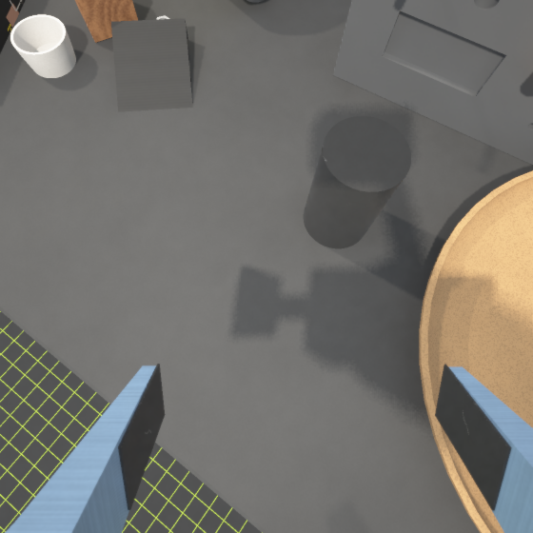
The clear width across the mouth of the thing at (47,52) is 3 centimetres.
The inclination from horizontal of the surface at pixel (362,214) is 90 degrees.
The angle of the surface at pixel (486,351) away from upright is 90 degrees.
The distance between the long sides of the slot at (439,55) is 3 centimetres.
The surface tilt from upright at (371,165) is 90 degrees.
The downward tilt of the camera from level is 71 degrees.
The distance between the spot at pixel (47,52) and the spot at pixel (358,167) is 20 centimetres.
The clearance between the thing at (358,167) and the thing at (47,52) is 18 centimetres.
